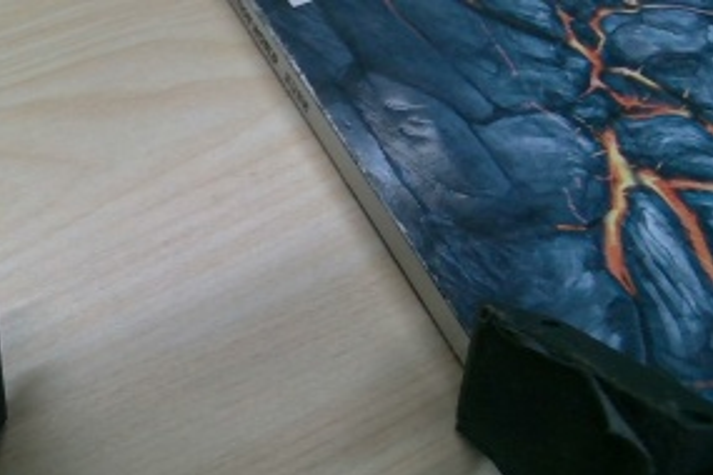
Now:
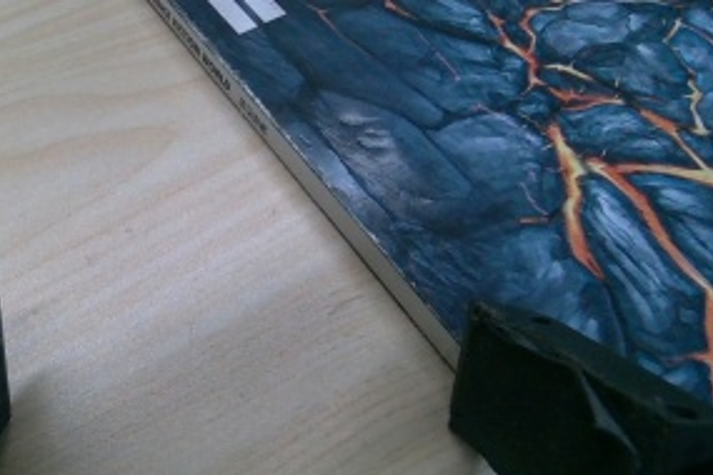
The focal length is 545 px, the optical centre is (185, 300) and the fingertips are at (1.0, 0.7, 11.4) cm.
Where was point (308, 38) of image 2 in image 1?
[364, 16]
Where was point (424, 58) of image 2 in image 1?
[482, 49]
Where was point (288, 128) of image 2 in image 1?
[330, 108]
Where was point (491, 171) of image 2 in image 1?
[534, 172]
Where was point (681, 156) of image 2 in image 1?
out of view
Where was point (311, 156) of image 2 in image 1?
[350, 139]
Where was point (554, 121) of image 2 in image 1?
[610, 127]
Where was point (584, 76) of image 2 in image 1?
[651, 83]
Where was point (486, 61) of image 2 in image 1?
[548, 58]
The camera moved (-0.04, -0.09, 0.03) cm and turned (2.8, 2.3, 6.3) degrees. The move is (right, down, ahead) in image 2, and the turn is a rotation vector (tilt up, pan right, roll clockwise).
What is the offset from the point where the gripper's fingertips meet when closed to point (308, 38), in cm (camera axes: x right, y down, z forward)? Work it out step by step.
Same point in image 1: (364, 16)
Lens distortion: small
Corrected for the turn = (364, 16) rotated by (-2.8, -2.3, -6.3) degrees = (307, 36)
Parallax in y = 36 - 38 = -2 px, too small to triangulate
Estimated depth ≈ 14.1 cm
Right of the camera = (x - centre x) · depth / focal length = (308 - 185) · 14.1 / 545 = 3.2 cm
Down from the camera = (y - centre y) · depth / focal length = (38 - 300) · 14.1 / 545 = -6.8 cm
From the fingertips = (right, down, depth) - fingertips = (3.2, -6.8, 14.1) - (1.0, 0.7, 11.4) = (2.2, -7.5, 2.7) cm
Between the fingers? no
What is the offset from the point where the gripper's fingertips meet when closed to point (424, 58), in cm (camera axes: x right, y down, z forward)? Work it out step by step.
Same point in image 1: (482, 49)
Lens distortion: small
Corrected for the turn = (482, 49) rotated by (-2.8, -2.3, -6.3) degrees = (422, 57)
Parallax in x = 422 - 424 = -2 px, too small to triangulate
Estimated depth ≈ 13.6 cm
Right of the camera = (x - centre x) · depth / focal length = (424 - 185) · 13.6 / 545 = 6.0 cm
Down from the camera = (y - centre y) · depth / focal length = (58 - 300) · 13.6 / 545 = -6.0 cm
From the fingertips = (right, down, depth) - fingertips = (6.0, -6.0, 13.6) - (1.0, 0.7, 11.4) = (5.0, -6.7, 2.2) cm
Between the fingers? no
